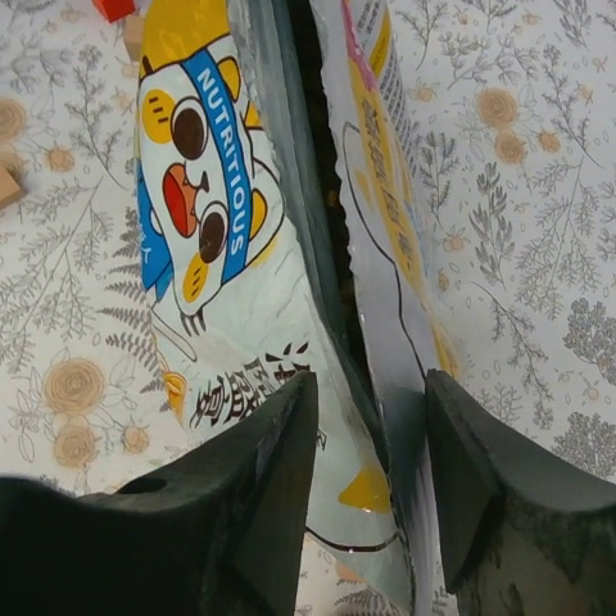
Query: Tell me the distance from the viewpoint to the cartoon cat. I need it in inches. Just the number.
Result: 9.4
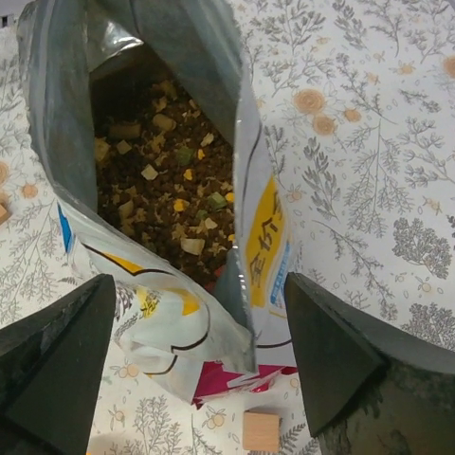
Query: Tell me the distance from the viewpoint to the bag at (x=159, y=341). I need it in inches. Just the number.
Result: 8.3
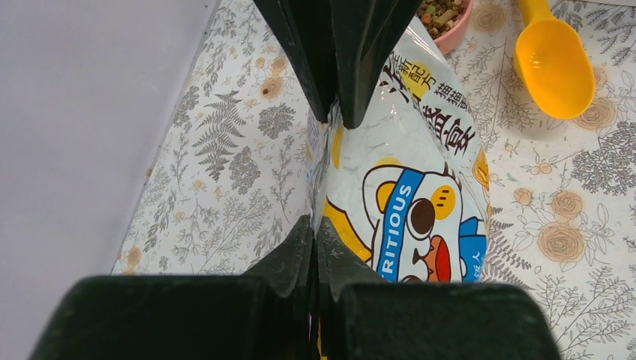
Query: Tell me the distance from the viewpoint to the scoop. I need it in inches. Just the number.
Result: 13.9
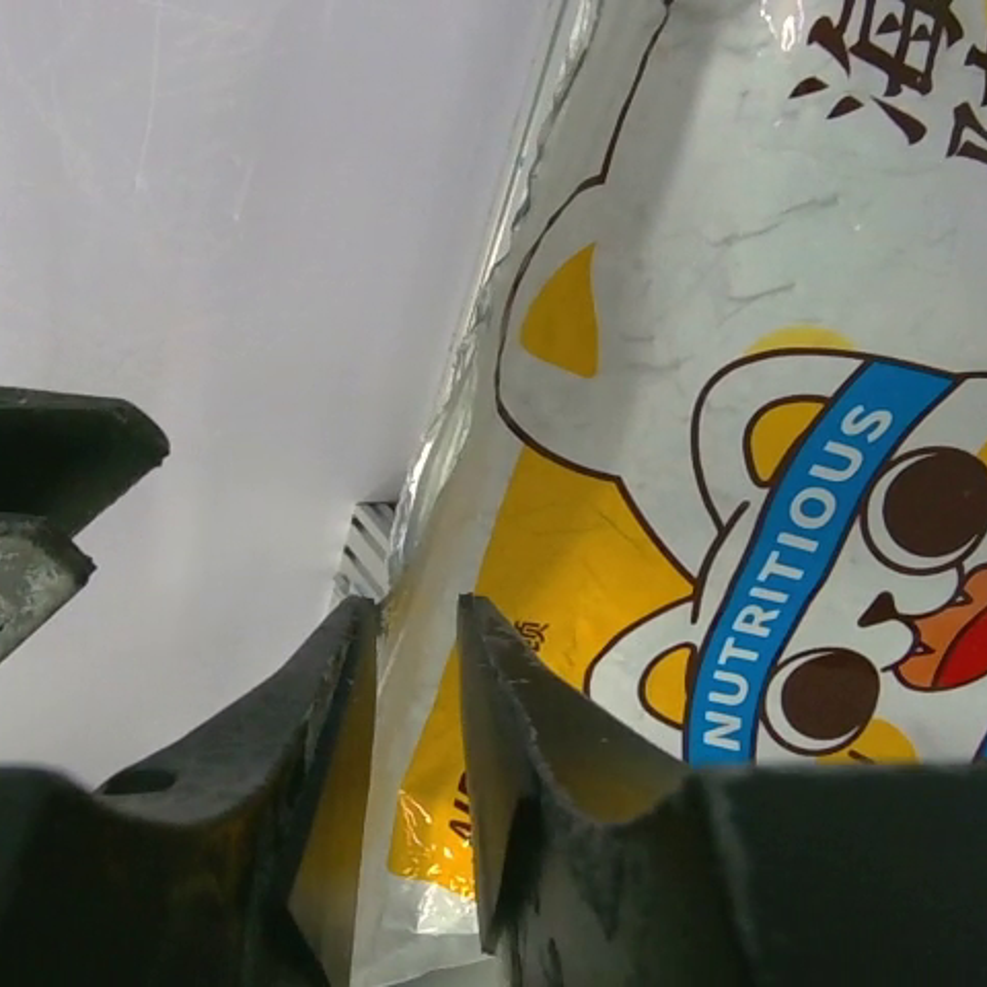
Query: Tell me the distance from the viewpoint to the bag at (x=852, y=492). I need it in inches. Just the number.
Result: 7.2
